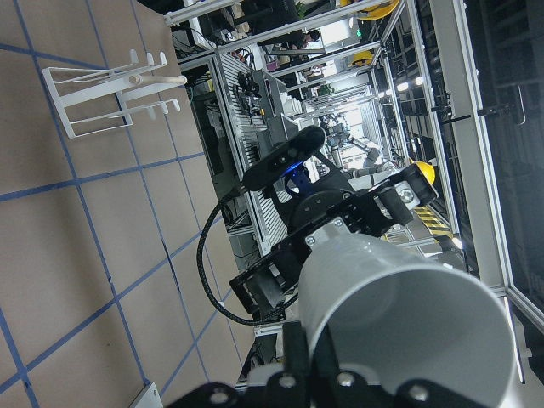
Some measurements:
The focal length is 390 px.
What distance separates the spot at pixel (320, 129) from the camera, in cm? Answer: 34.4
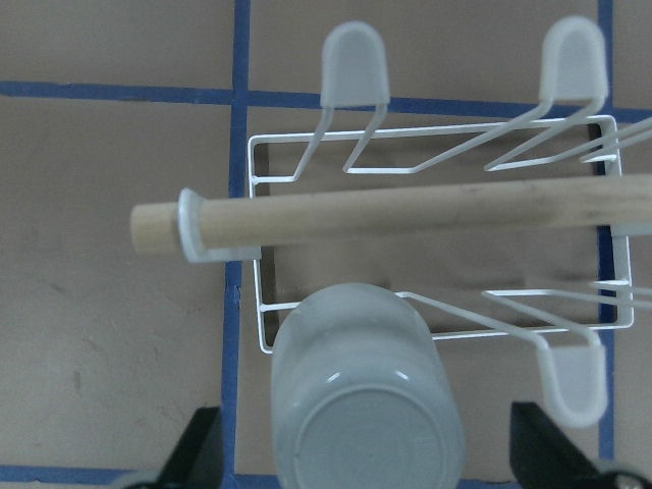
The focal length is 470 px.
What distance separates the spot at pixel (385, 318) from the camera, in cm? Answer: 17.3
